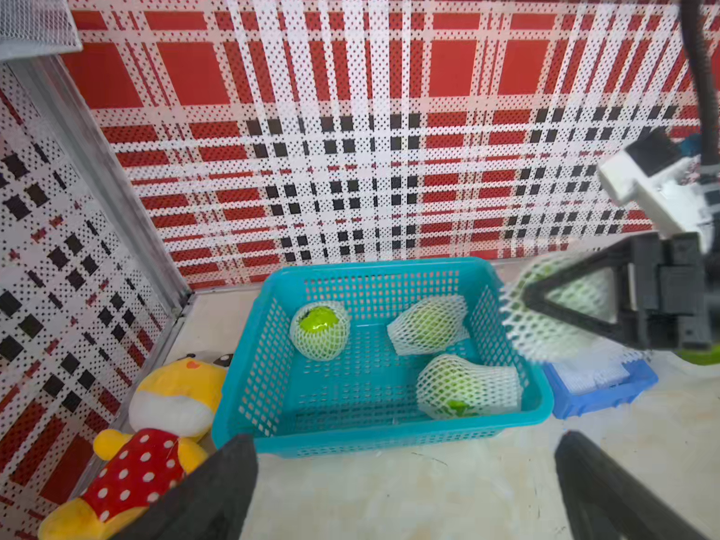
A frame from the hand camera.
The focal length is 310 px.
How far is it, along the gripper's heading, from the fingertips to the yellow plush toy located at (148, 432)? Spell it out. Answer: seven inches
The yellow plush toy located at (148, 432) sits on which side of the fingers, left or right? Answer: left
